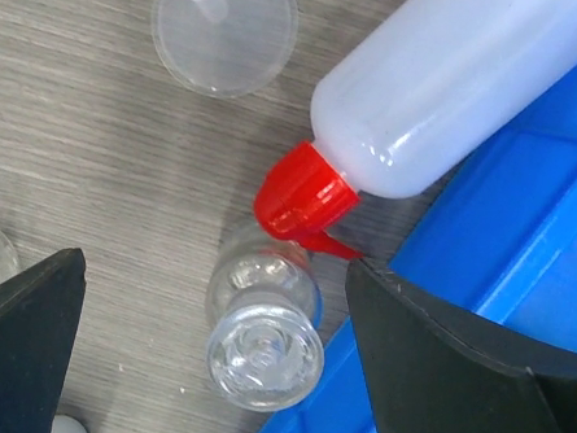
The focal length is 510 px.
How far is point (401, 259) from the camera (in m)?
0.231
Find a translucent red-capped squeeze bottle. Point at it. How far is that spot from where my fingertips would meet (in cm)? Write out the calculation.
Where the fingertips would meet: at (213, 267), depth ≈ 14.9 cm
Translucent red-capped squeeze bottle: at (467, 64), depth ≈ 17.1 cm
Ahead = object depth - fingertip depth = 17.1 - 14.9 = 2.2 cm
Right of the fingertips ≈ 8.6 cm
Down from the fingertips ≈ -6.6 cm
Total distance = sqrt(ahead^2 + right^2 + down^2) = sqrt(2.2^2 + 8.6^2 + (-6.6)^2) = 11.1 cm
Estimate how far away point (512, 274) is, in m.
0.158
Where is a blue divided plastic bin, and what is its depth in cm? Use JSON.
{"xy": [573, 293], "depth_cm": 23.9}
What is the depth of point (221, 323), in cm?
16.4
